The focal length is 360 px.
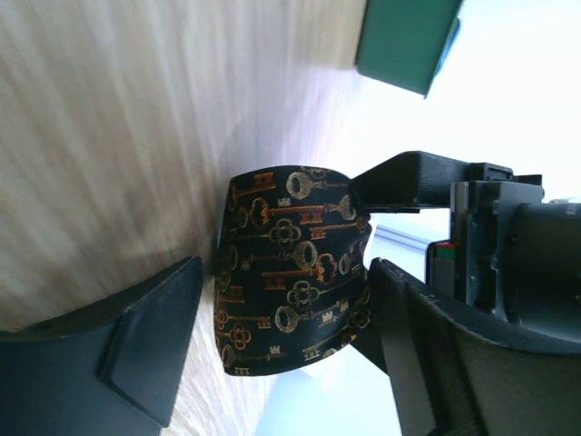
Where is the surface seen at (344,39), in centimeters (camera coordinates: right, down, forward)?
(4.4, -15.1, 29.9)

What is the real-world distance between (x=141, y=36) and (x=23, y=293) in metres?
0.064

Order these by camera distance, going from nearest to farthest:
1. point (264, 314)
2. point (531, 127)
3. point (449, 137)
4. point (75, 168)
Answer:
point (75, 168) < point (264, 314) < point (531, 127) < point (449, 137)

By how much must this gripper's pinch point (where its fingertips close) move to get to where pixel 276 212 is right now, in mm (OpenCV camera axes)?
(-3, -20, -8)

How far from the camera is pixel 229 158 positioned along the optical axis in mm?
155

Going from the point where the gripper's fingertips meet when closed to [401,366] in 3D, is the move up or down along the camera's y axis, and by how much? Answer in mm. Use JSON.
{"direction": "down", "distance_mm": 29}

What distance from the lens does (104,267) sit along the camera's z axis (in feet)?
0.324

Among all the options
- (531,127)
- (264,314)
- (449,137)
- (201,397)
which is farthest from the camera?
(449,137)

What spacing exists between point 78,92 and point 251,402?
19.47 inches

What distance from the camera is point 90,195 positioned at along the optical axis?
0.085 metres

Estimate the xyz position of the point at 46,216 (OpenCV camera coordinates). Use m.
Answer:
(-0.052, 0.000, 0.075)

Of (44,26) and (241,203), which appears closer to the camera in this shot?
(44,26)

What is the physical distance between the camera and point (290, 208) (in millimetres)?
141

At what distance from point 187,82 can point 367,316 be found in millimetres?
118

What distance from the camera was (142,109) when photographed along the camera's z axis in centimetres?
9.3

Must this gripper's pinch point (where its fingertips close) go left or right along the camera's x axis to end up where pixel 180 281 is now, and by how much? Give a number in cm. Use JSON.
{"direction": "left", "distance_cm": 3.4}

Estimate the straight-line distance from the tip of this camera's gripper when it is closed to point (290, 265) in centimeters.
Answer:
1.0

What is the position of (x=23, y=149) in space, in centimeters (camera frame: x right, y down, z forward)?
(-5.0, -1.3, 6.6)

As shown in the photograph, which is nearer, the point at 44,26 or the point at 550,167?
the point at 44,26

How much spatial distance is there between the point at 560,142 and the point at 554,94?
0.328 feet

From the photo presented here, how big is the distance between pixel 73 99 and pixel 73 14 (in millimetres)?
16

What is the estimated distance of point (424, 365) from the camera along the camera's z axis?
0.093 metres

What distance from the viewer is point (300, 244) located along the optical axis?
0.140m

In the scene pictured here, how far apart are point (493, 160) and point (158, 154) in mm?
781

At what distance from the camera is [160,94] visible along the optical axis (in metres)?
0.098

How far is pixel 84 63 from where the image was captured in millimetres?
72

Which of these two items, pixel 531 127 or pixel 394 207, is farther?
pixel 531 127
